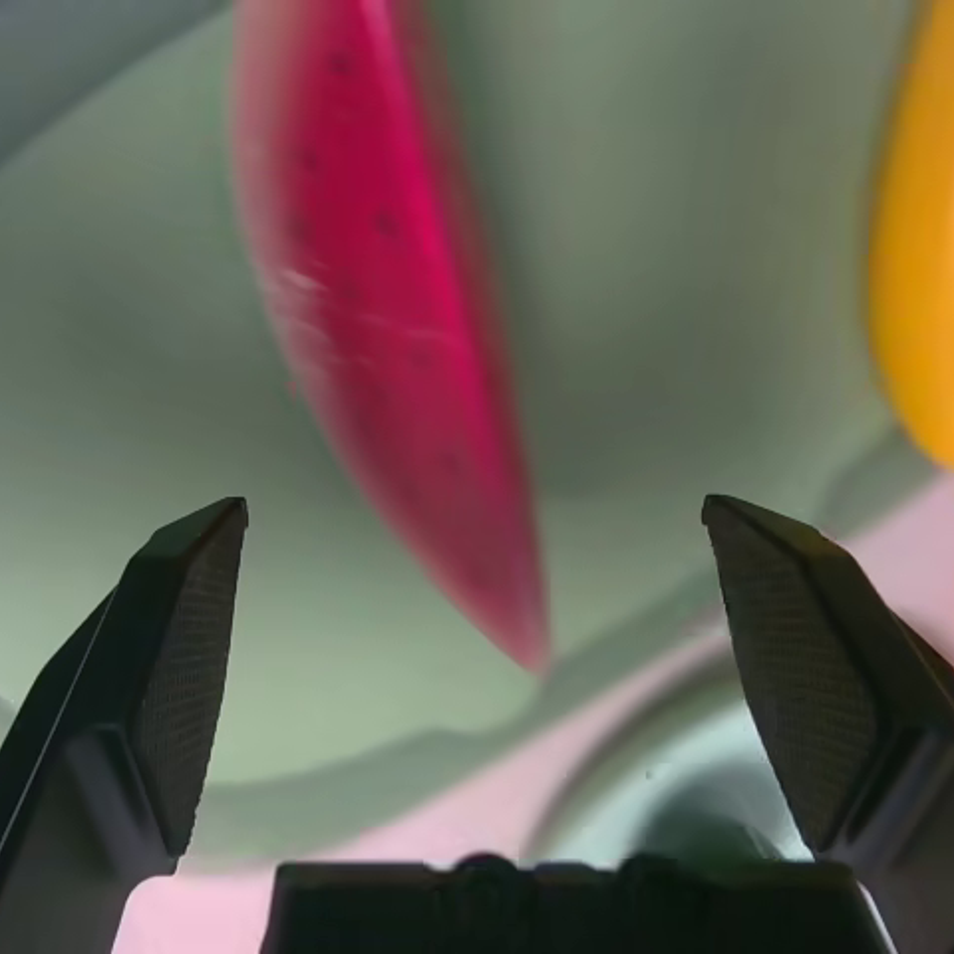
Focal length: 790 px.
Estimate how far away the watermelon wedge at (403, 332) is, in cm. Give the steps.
Real size: about 4.8 cm
Edges: (288, 359), (493, 312)
Apparent size = sqrt((493 - 288)^2 + (359 - 312)^2) = 210 px
Distance from the camera = focal length * real size / apparent size = 790 * 4.8 / 210 = 18.1 cm
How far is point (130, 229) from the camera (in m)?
0.154
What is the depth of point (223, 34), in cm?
14.6
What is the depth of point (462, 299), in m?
0.175
